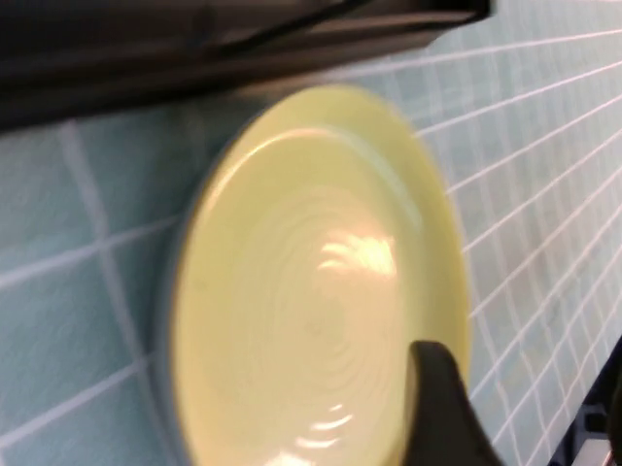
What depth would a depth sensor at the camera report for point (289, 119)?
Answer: 24.1 cm
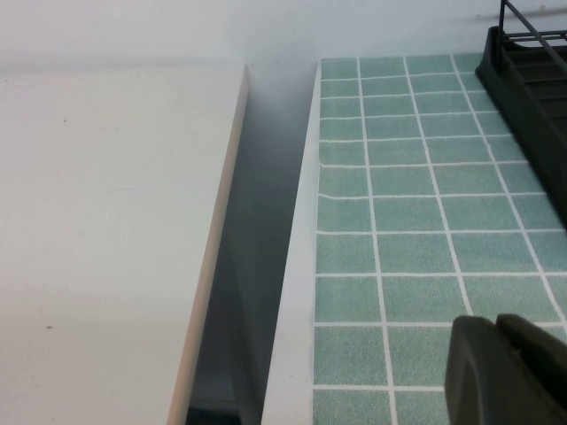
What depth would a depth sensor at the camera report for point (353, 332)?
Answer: 32.8 cm
